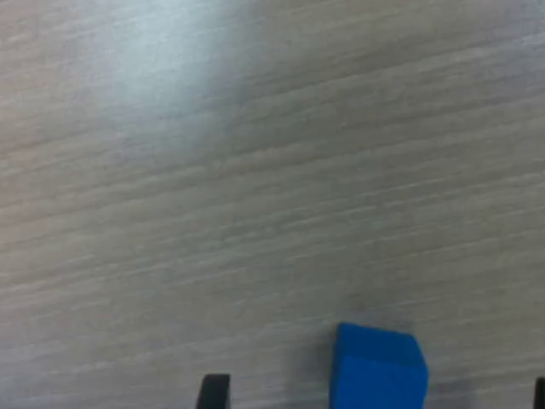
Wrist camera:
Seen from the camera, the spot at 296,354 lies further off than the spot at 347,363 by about 3 cm.
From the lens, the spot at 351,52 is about 17 cm away.
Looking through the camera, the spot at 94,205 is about 18 cm away.
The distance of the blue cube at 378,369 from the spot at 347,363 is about 1 cm.
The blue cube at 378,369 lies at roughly 15 cm from the camera.
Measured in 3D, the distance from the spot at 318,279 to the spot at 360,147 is 5 cm.
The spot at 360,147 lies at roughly 17 cm from the camera.
